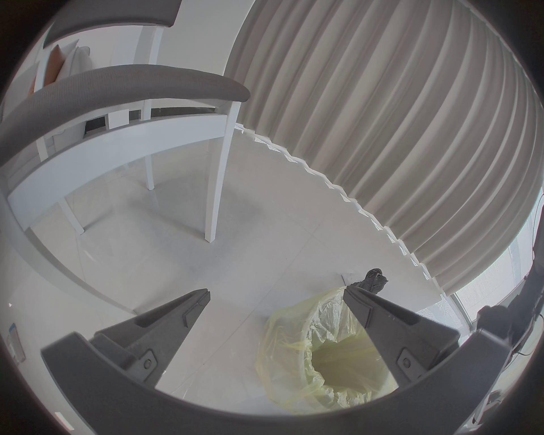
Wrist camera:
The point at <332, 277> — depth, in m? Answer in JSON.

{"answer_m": 0.569}

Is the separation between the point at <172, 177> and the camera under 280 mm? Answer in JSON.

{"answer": false}

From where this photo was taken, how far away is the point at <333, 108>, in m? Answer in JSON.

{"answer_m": 0.972}

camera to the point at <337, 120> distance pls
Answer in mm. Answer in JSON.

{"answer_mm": 961}

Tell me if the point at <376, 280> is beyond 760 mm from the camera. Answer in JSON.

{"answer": false}

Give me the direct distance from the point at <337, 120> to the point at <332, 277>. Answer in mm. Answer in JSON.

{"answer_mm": 1110}

